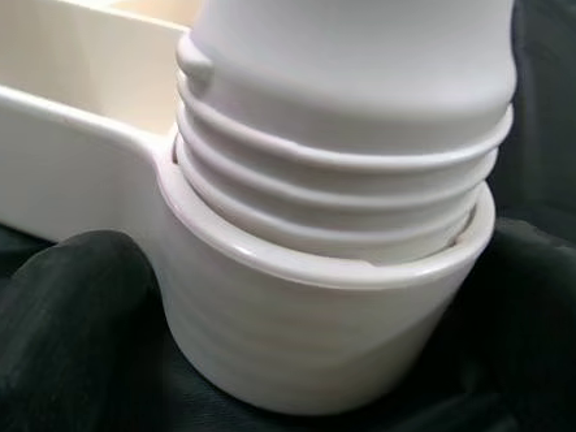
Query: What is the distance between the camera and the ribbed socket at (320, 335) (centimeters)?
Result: 7.0 centimeters
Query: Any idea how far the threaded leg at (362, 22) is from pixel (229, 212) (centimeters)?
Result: 2.6 centimeters
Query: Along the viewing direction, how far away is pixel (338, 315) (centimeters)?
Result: 6.7 centimeters
